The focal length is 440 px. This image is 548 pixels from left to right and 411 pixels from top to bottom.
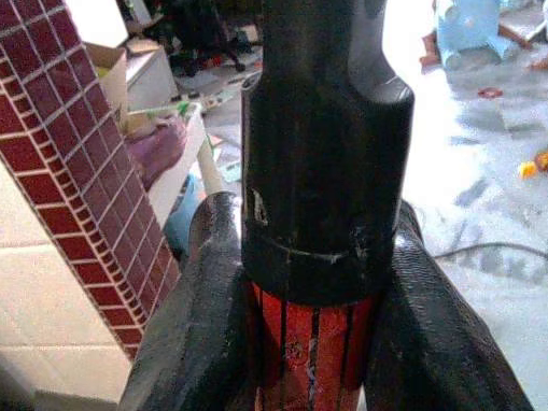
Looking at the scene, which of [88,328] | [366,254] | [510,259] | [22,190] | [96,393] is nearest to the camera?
[366,254]

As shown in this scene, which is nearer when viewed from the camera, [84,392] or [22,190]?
[22,190]

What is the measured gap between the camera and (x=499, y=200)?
4.091 ft

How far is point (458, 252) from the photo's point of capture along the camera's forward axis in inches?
44.22

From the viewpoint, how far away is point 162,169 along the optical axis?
2.964ft

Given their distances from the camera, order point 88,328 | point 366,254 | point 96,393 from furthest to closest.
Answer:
point 96,393
point 88,328
point 366,254

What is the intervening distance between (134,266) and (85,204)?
0.509 ft

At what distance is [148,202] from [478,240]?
0.851 m

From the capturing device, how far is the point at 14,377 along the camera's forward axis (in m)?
0.878

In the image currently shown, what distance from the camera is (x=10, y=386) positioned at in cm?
90.3

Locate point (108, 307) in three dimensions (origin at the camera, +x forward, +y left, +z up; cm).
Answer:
(67.0, 25.4, -15.6)

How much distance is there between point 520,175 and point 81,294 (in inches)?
49.01

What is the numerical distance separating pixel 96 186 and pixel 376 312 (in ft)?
1.949

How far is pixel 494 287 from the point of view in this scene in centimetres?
102.1

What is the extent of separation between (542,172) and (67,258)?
1.303 meters

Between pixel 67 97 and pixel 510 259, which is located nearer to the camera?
pixel 67 97

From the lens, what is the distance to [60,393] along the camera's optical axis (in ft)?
2.959

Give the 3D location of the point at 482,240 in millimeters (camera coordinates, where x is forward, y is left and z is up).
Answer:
(1140, -545, -91)

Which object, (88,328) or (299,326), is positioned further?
(88,328)

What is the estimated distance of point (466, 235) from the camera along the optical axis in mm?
1164

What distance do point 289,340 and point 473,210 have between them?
1296 millimetres

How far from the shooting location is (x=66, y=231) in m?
0.576

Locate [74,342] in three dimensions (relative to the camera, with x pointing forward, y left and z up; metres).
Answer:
(0.764, 0.348, -0.240)
